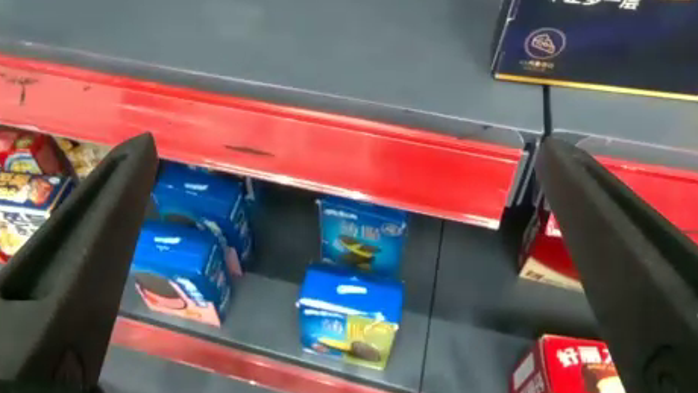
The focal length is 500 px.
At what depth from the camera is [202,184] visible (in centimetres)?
51.3

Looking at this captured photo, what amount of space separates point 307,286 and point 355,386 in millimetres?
154

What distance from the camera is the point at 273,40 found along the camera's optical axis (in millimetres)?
262

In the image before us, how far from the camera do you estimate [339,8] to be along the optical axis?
0.281 m

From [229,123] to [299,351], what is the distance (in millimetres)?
383

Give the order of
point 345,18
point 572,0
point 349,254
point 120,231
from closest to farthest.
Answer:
point 120,231 < point 572,0 < point 345,18 < point 349,254

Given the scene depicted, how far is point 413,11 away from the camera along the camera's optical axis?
0.280 metres

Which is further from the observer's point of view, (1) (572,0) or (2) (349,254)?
(2) (349,254)

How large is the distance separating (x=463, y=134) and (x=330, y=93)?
0.065m

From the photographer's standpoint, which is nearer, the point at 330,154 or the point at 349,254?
the point at 330,154

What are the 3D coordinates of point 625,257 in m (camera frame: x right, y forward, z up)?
(0.048, 0.091, -0.011)

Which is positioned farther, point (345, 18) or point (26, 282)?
point (345, 18)

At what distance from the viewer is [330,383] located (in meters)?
0.573

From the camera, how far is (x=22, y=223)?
525 millimetres

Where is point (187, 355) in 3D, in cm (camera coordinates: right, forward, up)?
(-19.8, 60.2, -19.4)

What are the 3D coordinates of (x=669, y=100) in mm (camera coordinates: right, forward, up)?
(146, 232, 44)

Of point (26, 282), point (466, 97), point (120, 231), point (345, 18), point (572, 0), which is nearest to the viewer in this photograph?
point (26, 282)

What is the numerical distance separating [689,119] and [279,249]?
49.1 cm

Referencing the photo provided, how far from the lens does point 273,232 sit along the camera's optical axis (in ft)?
2.150

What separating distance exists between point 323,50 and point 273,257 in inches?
16.43

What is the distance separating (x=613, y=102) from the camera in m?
0.231

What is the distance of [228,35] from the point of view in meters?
0.265

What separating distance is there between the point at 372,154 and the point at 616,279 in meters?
0.153
